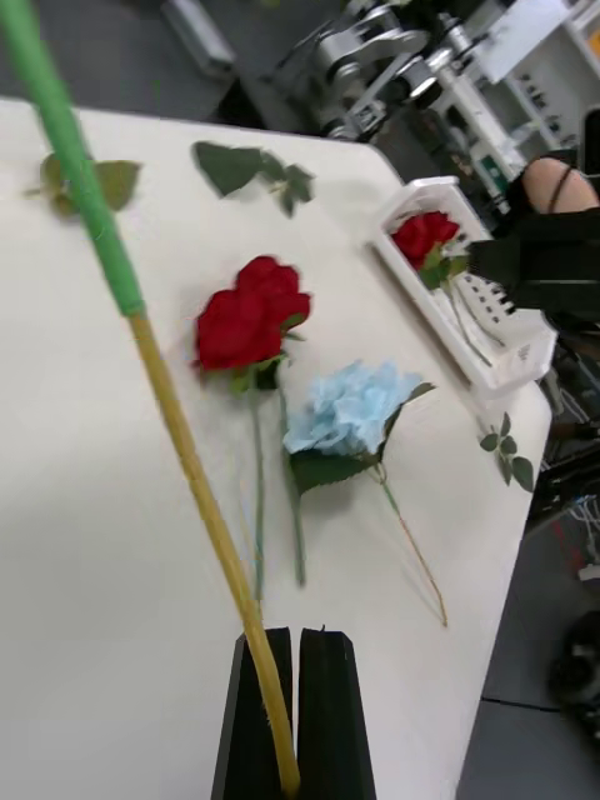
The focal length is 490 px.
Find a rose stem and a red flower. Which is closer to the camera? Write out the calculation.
Rose stem: at (299, 538), depth: about 42.7 cm
Red flower: at (415, 240), depth: about 80.5 cm
Depths: 42.7 < 80.5
Closer to the camera: rose stem
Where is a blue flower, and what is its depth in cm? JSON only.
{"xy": [353, 409], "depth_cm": 42.3}
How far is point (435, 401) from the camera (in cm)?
72.7
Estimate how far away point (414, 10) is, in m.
1.99
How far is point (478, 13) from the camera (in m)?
1.85
